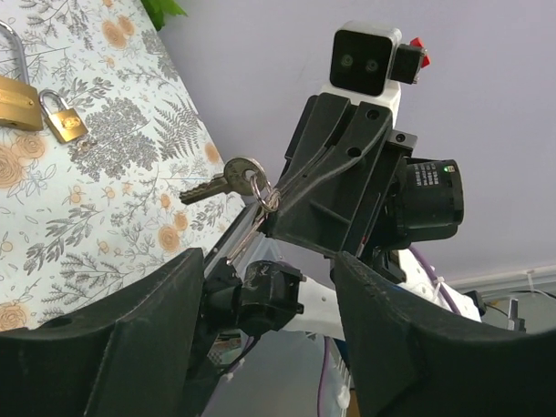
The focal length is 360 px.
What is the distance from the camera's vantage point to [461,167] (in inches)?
24.04

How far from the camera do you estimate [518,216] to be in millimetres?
625

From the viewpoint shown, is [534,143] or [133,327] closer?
[133,327]

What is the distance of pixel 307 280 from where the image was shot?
0.478 metres

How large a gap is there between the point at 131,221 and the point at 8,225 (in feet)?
0.466

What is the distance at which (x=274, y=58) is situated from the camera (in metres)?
0.608

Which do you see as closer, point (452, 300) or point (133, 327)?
point (133, 327)

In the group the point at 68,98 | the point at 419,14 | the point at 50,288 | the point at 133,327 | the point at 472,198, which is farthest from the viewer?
the point at 472,198

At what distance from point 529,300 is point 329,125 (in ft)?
2.154

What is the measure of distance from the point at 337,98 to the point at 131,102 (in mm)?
372

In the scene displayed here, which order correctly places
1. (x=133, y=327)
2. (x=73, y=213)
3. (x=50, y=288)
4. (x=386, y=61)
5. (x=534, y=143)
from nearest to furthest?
(x=133, y=327)
(x=386, y=61)
(x=50, y=288)
(x=73, y=213)
(x=534, y=143)

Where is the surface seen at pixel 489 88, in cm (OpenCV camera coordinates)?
(32.2, -18.2, 54.8)

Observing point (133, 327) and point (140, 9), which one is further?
point (140, 9)

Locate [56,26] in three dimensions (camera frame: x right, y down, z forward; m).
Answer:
(-0.266, -0.219, 0.423)

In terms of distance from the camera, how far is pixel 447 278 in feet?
2.335

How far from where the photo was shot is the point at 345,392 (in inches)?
34.89

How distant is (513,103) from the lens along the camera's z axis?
0.548 m

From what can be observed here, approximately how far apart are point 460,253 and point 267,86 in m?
0.478

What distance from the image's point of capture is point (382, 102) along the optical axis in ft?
0.816

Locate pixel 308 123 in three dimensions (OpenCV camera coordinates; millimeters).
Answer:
(19, -54, 230)

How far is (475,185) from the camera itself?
618 mm

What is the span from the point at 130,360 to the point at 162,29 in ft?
2.234

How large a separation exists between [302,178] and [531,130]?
0.543m
